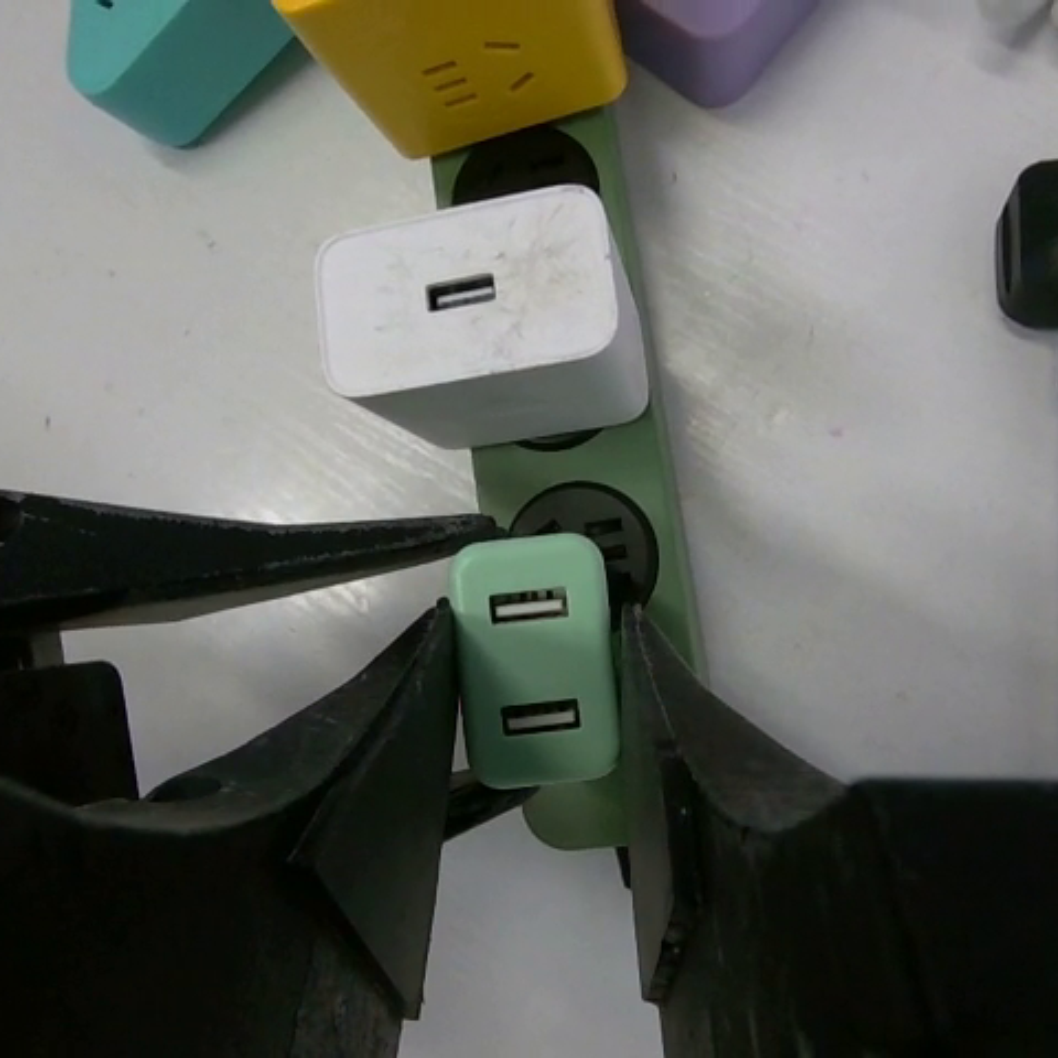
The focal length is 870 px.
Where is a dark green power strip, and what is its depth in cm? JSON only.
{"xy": [602, 483], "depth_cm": 20.3}
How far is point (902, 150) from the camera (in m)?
0.22
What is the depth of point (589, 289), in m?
0.15
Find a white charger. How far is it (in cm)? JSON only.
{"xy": [479, 325], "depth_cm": 15.0}
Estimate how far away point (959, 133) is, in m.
0.22
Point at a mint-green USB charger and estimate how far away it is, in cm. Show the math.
Position in the image: (162, 65)
Edge pixels: (69, 72), (258, 72)
Span in the image = 258 - 69 = 189 px
Physical span ~ 5.1 cm
Distance = focal length * physical span / span in the image = 870 * 5.1 / 189 = 23.5 cm
